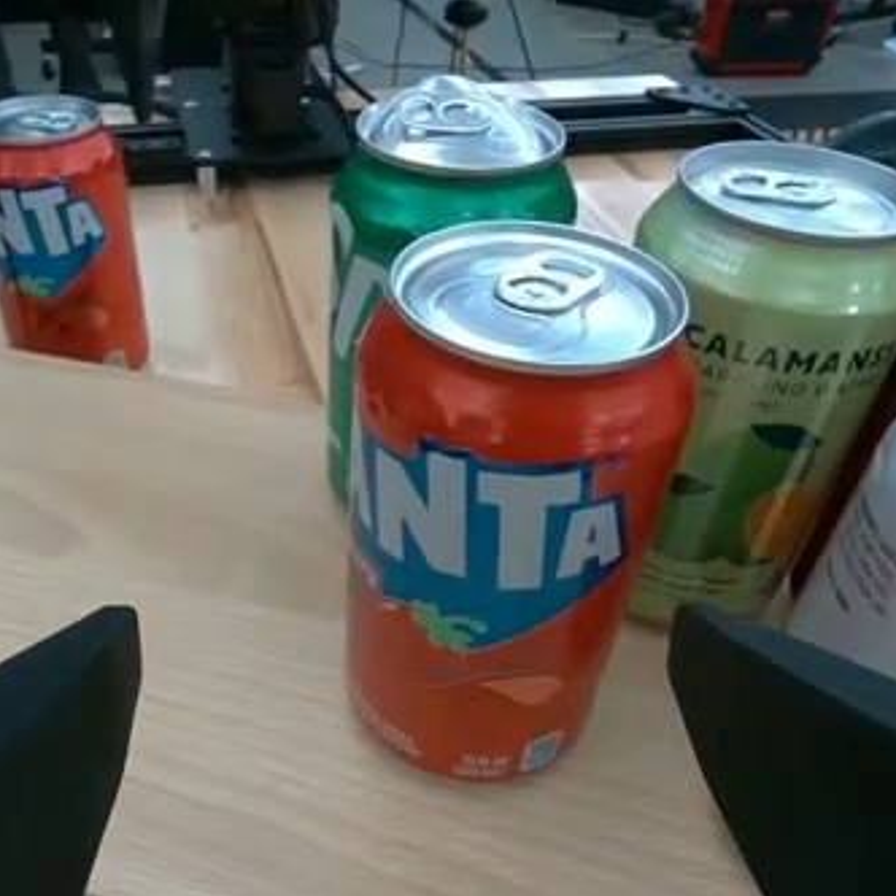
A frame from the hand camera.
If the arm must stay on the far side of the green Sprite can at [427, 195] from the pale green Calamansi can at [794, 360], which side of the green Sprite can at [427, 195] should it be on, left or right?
left

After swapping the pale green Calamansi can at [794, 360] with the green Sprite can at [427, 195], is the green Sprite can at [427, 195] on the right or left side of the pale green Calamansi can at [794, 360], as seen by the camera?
right

